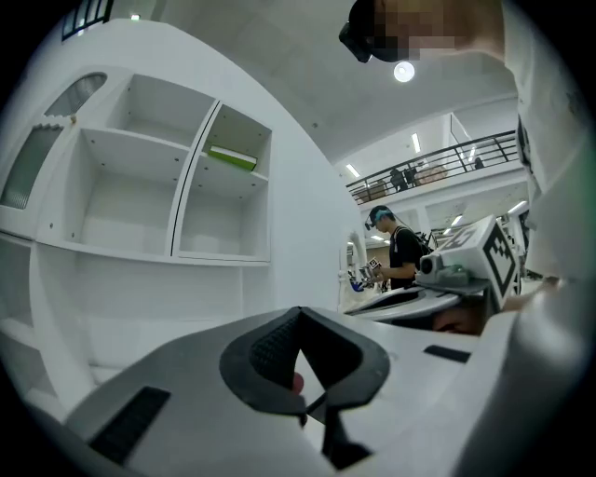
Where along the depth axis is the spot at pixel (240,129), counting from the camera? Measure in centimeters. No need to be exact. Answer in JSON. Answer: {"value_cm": 55}
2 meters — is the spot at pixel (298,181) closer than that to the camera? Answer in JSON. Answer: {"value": true}
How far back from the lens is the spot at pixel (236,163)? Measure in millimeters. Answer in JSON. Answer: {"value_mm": 414}
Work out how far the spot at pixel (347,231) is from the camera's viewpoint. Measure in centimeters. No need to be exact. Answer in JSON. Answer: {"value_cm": 151}
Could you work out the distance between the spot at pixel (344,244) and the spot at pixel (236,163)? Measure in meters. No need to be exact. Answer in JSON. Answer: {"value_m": 1.19}
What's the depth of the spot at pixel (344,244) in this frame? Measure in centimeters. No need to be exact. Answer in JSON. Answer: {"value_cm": 135}
